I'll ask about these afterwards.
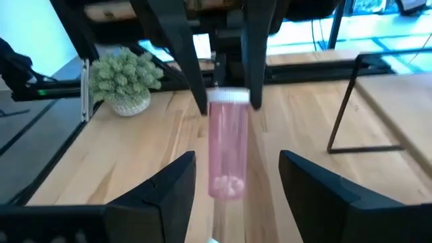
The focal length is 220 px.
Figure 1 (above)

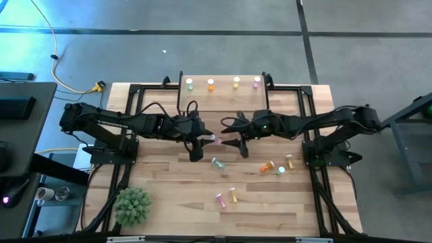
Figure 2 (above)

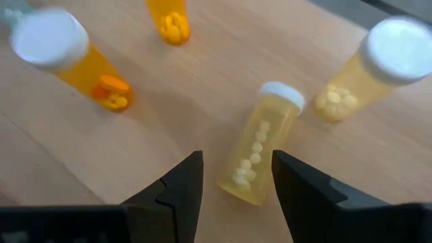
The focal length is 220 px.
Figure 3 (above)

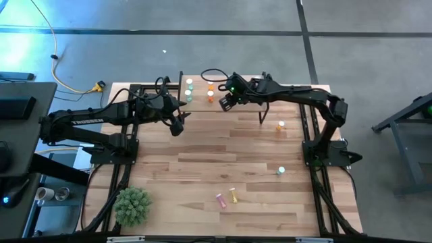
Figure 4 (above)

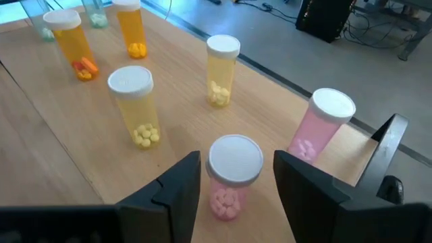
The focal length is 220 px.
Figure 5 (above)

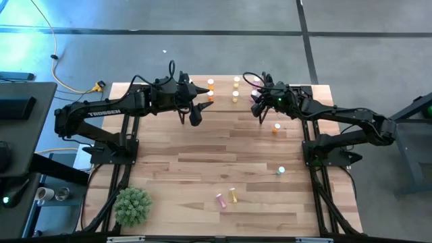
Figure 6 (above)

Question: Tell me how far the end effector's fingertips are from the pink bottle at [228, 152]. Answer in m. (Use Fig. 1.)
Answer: 0.022 metres

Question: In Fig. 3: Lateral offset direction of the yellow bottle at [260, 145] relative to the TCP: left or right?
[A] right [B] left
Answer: A

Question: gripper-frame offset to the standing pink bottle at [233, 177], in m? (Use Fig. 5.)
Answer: left by 0.005 metres / down by 0.002 metres / back by 0.013 metres

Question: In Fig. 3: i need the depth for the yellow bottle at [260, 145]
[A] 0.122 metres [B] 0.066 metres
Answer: A

